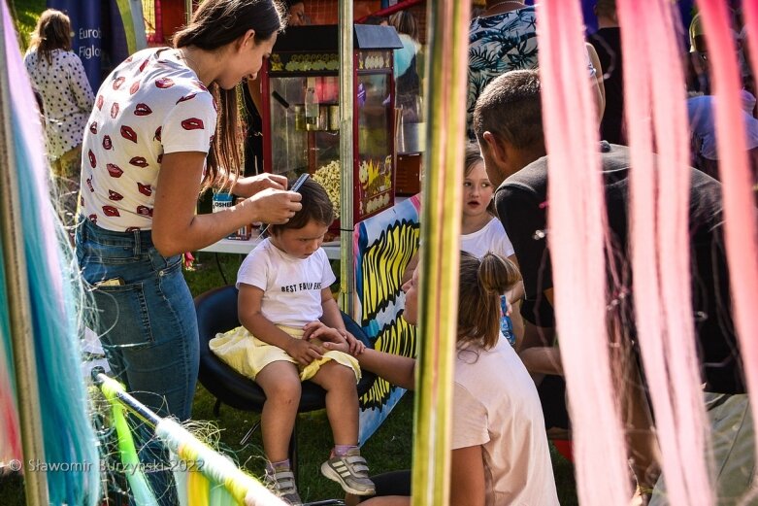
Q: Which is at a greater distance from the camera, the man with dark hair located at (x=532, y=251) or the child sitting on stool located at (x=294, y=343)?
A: The child sitting on stool is further.
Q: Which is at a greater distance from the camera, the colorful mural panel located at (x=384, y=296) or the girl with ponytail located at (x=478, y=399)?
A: The colorful mural panel is further.
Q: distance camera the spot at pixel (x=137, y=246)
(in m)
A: Roughly 3.186 m from the viewpoint.
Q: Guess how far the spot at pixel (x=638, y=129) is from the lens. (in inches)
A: About 88.4 in from the camera.
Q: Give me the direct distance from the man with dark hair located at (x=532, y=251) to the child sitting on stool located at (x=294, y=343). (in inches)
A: It comes to 47.8 in.
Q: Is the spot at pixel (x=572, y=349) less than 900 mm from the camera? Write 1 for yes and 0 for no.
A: 0
